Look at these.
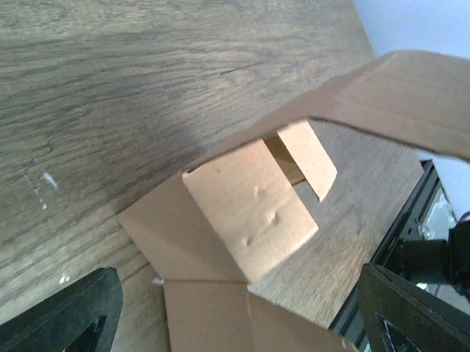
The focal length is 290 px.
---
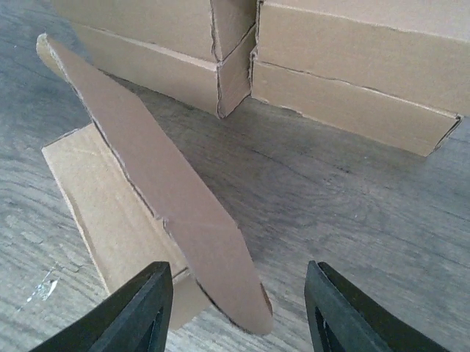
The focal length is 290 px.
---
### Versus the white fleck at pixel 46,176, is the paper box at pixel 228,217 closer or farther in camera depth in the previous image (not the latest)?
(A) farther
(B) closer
B

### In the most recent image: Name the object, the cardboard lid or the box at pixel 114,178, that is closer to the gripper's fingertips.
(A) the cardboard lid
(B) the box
A

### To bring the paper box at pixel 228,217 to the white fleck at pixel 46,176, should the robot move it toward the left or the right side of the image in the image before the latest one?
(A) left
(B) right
A

